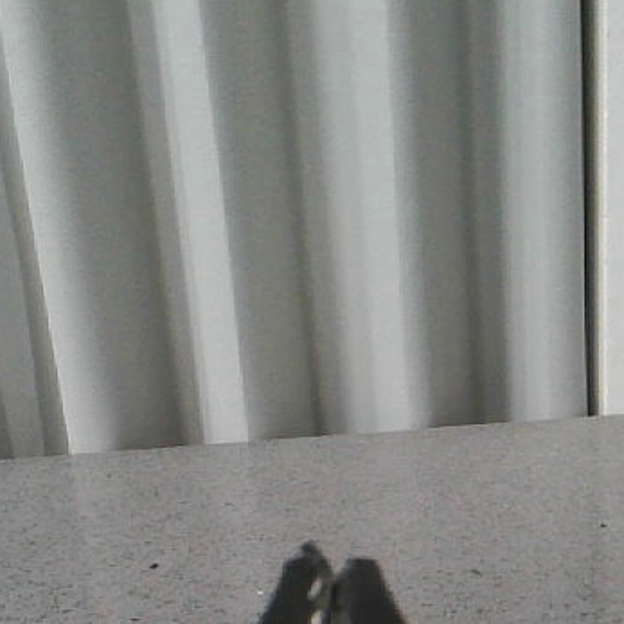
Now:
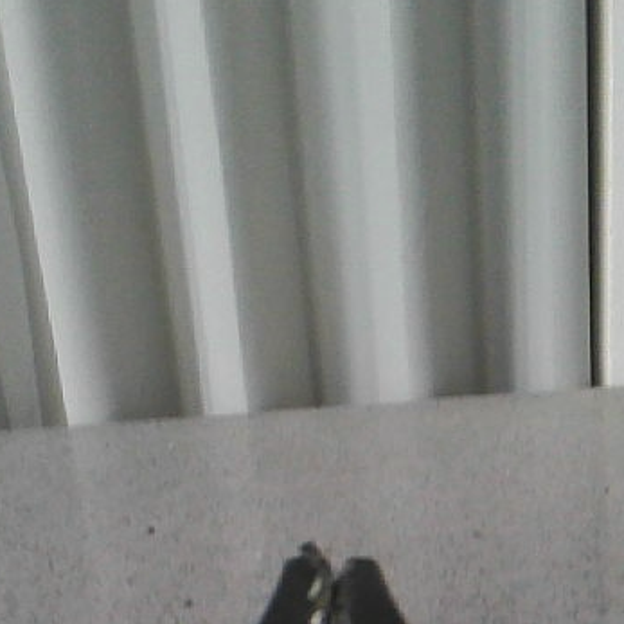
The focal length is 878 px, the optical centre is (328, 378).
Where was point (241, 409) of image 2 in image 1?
[242, 438]
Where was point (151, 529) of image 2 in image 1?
[155, 565]
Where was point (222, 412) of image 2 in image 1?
[222, 442]
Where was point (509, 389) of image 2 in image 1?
[507, 419]
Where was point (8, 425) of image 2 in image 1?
[11, 454]
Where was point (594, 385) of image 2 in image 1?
[590, 415]
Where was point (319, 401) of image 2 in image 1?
[319, 431]
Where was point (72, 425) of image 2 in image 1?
[75, 453]
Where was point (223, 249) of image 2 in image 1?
[225, 280]
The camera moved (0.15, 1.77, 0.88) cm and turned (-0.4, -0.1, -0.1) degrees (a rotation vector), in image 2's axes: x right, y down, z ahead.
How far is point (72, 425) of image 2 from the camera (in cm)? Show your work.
Same point in image 1: (75, 453)
Lens distortion: small
With the camera's turn undone = (75, 453) rotated by (0.4, 0.1, 0.1) degrees = (77, 446)
Parallax in y = 446 - 425 = 21 px
Pixels from centre = 446 - 378 = 68 px
Depth = (focal length * move down - pixels from centre * move ahead) / parallax = (878 * 1.77 - 68 * 0.88) / 21 = (1554.06 - 59.84) / 21 = 1494.22 / 21 = 71.2 cm
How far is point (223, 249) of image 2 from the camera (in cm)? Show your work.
Same point in image 1: (225, 280)
Lens distortion: small
With the camera's turn undone = (225, 280) rotated by (0.4, 0.1, 0.1) degrees = (227, 274)
Parallax in y = 274 - 249 = 25 px
Pixels from centre = 274 - 378 = -104 px
Depth = (focal length * move down - pixels from centre * move ahead) / parallax = (878 * 1.77 - (-104) * 0.88) / 25 = (1554.06 - (-91.52)) / 25 = 1645.58 / 25 = 65.8 cm
